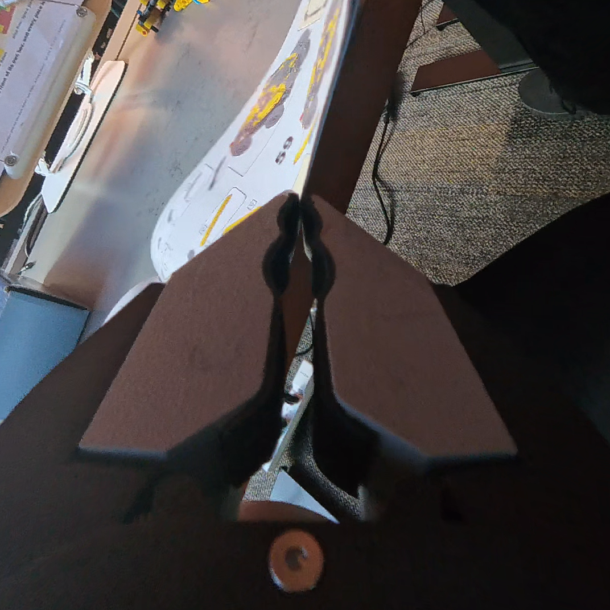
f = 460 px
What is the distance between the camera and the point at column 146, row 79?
About 0.448 m.
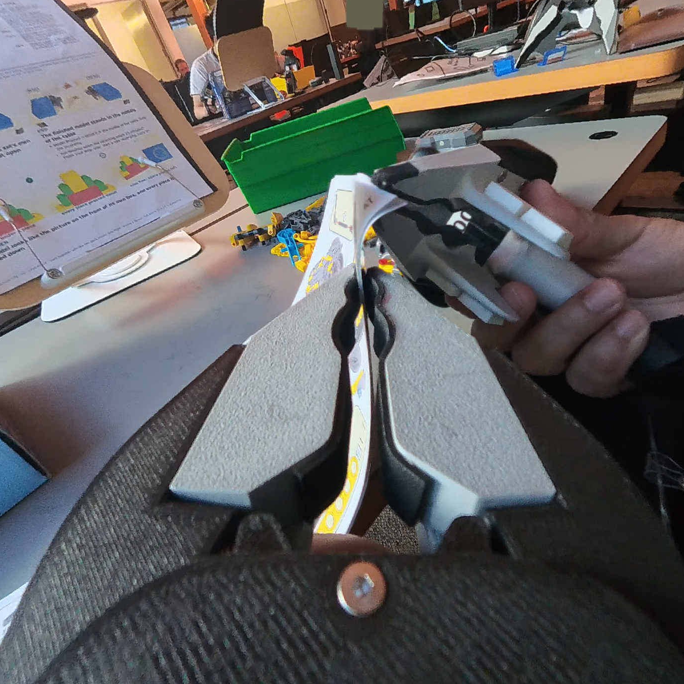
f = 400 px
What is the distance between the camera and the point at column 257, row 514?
About 0.066 m.
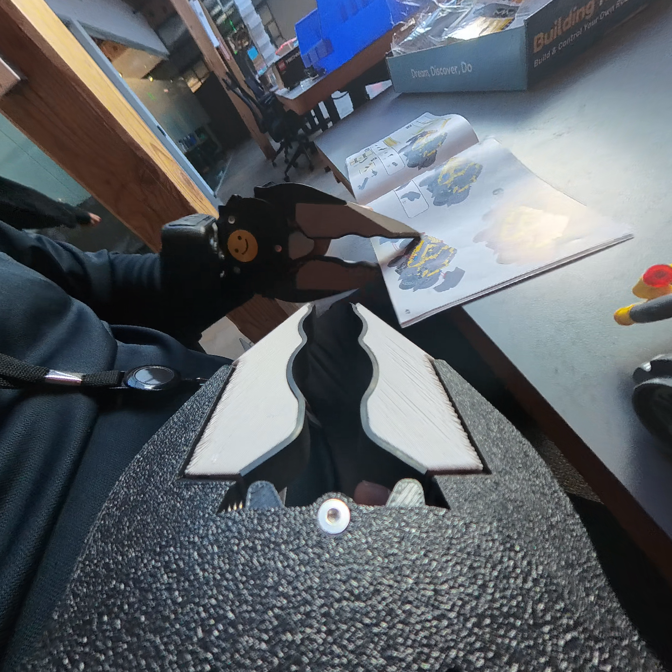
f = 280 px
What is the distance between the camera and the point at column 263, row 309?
About 1.026 m.
